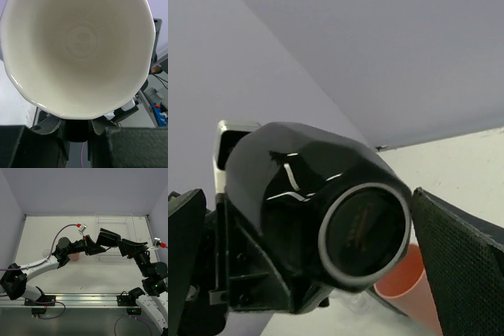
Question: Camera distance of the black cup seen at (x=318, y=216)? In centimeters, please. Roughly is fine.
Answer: 14 centimetres

